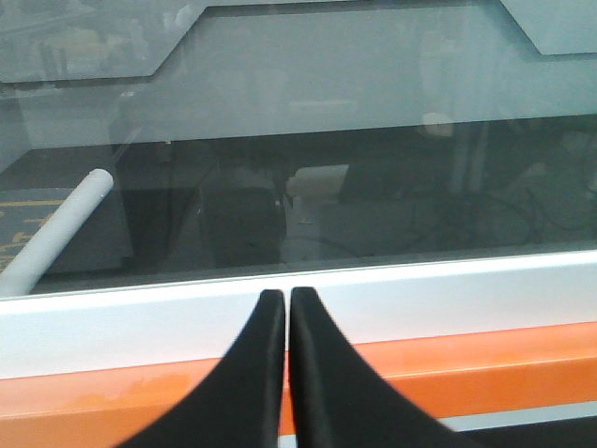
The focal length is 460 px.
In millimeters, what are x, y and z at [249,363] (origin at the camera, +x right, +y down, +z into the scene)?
(-9, 24, 82)

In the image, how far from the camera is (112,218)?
61.6 centimetres

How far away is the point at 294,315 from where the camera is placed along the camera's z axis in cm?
10.0

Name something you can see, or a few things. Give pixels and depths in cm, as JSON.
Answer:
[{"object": "white tube", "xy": [64, 229], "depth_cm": 52.9}]

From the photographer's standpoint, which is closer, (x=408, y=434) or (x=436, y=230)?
(x=408, y=434)

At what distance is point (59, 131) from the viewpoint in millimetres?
880

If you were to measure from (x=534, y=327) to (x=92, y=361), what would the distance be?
0.20 m

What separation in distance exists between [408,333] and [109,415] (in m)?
0.13

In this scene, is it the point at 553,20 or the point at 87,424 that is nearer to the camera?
the point at 87,424

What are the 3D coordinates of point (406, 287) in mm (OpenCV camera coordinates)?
(47, 28, 206)

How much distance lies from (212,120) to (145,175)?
0.695ft

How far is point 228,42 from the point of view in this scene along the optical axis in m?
0.83

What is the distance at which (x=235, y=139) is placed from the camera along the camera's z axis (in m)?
0.91

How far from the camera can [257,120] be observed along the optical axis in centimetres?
91.2

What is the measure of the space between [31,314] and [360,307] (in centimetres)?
13.8

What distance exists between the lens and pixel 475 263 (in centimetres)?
21.1

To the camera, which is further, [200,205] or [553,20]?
[553,20]

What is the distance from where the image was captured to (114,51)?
0.80 m
